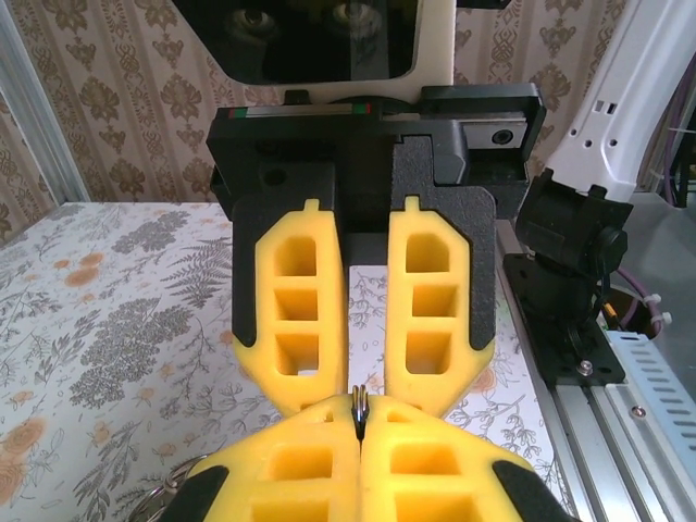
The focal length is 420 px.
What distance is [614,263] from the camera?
0.369 m

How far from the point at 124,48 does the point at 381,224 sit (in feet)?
2.243

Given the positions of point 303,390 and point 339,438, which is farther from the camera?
point 303,390

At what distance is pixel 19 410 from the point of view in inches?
14.87

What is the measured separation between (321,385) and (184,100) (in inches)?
27.37

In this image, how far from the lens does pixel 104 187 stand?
78.7 centimetres

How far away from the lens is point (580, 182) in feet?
1.158

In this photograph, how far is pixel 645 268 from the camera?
0.513 m

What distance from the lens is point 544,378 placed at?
38.5 cm

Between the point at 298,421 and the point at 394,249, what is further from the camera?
the point at 394,249

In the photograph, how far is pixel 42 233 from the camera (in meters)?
0.649

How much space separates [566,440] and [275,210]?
0.340m

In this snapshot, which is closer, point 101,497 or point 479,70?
point 101,497

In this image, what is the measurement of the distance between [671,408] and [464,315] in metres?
0.367

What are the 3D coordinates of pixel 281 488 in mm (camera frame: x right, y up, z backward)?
(-10, -31, -58)

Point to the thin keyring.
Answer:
[359, 405]

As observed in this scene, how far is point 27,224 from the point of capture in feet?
2.297

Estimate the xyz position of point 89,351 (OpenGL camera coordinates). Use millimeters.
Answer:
(-272, -93, -435)
